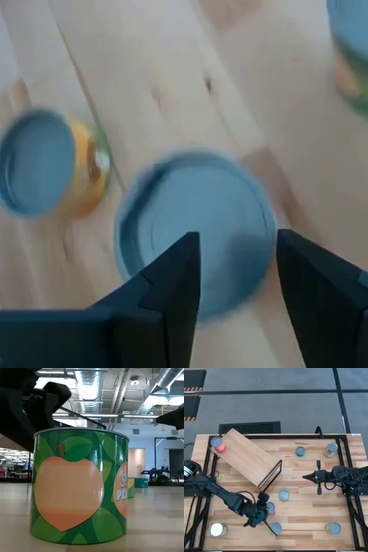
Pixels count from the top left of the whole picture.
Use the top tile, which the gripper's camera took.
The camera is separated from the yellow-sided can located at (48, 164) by 19 centimeters.
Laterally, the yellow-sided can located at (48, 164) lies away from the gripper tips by 10 centimeters to the left.
